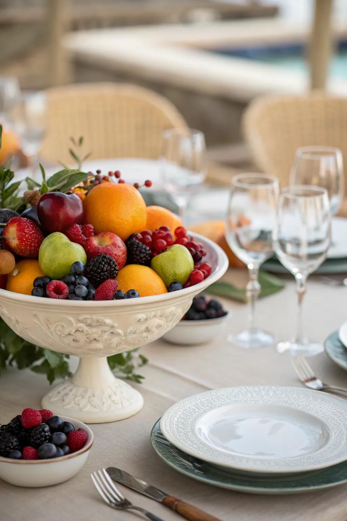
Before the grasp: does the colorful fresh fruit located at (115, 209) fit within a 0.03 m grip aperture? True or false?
false

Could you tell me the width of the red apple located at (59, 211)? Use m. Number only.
0.05

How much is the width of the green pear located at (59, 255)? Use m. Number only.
0.05

